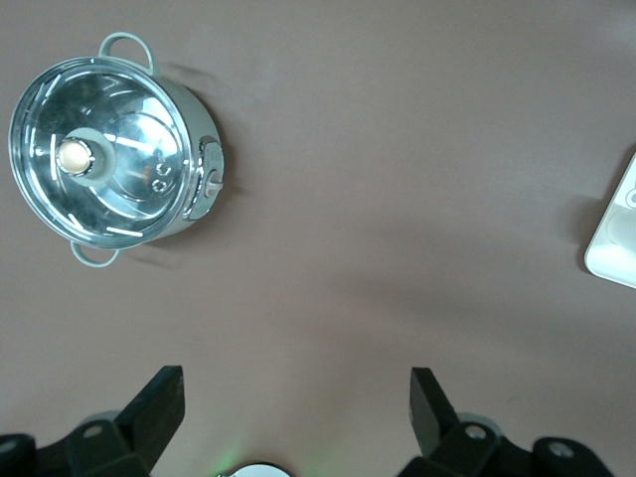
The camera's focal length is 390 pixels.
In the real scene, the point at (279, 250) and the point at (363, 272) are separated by 14 cm, point to point.
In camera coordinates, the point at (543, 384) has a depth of 67 cm.
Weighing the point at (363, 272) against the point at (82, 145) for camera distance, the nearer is the point at (82, 145).
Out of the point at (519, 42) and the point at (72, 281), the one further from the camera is the point at (72, 281).
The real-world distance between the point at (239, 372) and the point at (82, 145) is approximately 45 cm.
